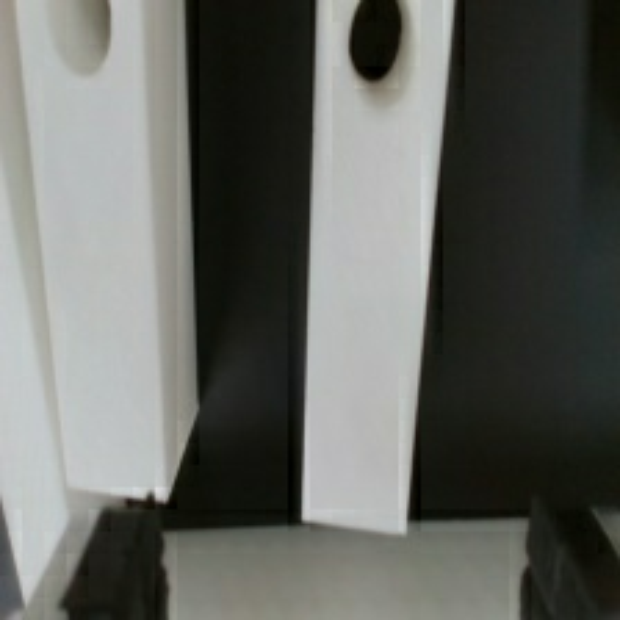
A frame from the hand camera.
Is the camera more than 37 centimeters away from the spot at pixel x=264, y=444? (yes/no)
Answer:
No.
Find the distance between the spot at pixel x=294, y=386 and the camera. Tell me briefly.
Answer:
Looks like 15.2 centimeters.
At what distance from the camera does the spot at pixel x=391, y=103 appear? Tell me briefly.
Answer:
About 10.3 centimeters from the camera.
